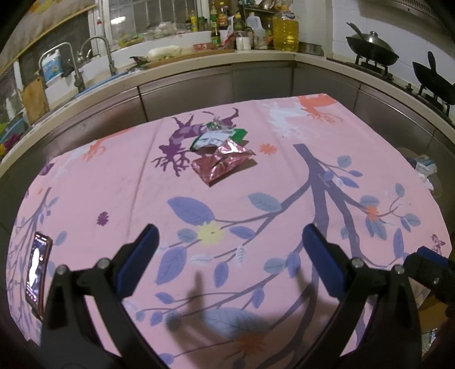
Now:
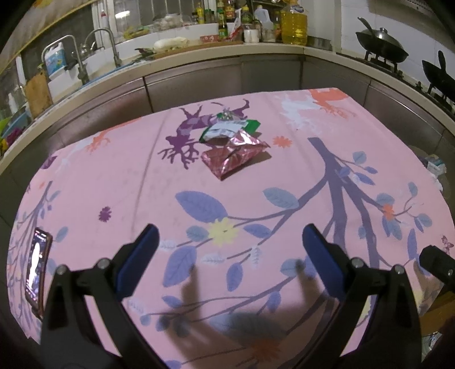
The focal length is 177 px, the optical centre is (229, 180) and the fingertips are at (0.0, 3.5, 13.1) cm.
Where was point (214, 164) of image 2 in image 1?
[203, 171]
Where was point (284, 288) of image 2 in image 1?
[267, 285]
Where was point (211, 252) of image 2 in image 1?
[200, 252]
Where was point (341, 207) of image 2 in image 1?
[323, 209]
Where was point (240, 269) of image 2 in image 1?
[226, 268]
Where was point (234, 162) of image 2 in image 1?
[221, 169]
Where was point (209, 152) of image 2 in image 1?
[199, 160]
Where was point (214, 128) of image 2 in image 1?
[204, 138]
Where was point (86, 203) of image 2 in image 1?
[83, 209]
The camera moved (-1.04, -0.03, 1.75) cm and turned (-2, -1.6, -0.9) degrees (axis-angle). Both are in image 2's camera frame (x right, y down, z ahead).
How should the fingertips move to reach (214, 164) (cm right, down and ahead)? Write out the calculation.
Same point in image 1: (203, 171)
Lens distortion: small
Without the rotation = (203, 171) rotated by (2, 1.6, 0.9) degrees = (208, 164)
Shift in x = 208 - 214 = -6 px, too small to triangulate
Estimated depth: about 23.2 cm
Right of the camera = (x - centre x) * depth / focal length = (214 - 229) * 23.2 / 177 = -2.0 cm
Down from the camera = (y - centre y) * depth / focal length = (164 - 180) * 23.2 / 177 = -2.1 cm
Offset = (right, down, depth) - fingertips = (-2.0, -2.1, 23.2) - (0.0, 3.5, 13.1) = (-2.0, -5.6, 10.1) cm
Would closing now pinch that exact spot? no
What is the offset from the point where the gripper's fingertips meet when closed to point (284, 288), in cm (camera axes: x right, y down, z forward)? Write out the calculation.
Same point in image 1: (267, 285)
Lens distortion: too large to triangulate
Estimated depth: about 13.8 cm
Right of the camera: about 5.1 cm
Down from the camera: about 10.2 cm
Offset = (right, down, depth) - fingertips = (5.1, 10.2, 13.8) - (0.0, 3.5, 13.1) = (5.1, 6.7, 0.7) cm
Would closing now pinch that exact spot? no
